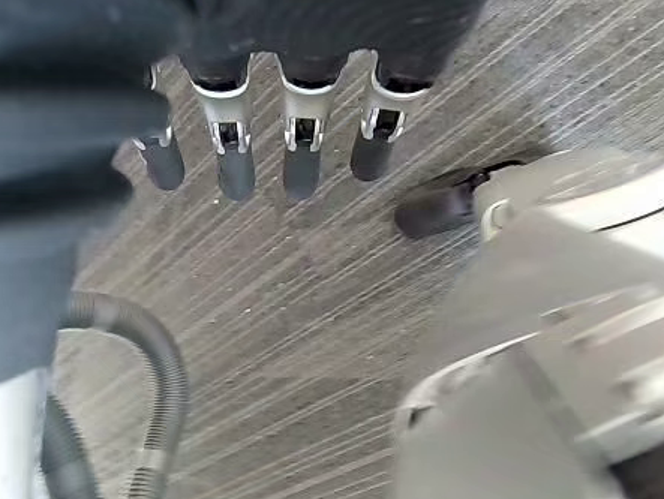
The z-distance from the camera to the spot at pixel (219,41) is 7.7 cm.
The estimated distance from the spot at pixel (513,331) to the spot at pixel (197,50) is 18.5 cm.
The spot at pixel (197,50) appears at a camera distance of 7.7 cm.
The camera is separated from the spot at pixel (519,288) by 25.0 cm.
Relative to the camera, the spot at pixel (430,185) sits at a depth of 63.5 cm.
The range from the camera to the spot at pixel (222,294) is 76.0 cm.
